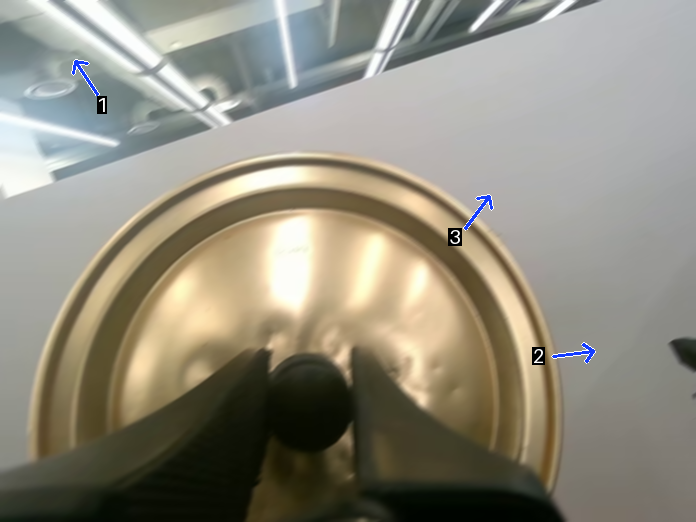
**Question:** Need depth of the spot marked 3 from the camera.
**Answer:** 51.3 cm

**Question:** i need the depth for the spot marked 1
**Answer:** 317.0 cm

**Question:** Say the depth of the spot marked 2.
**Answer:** 55.9 cm

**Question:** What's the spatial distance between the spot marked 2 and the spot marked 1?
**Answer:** 392.7 cm

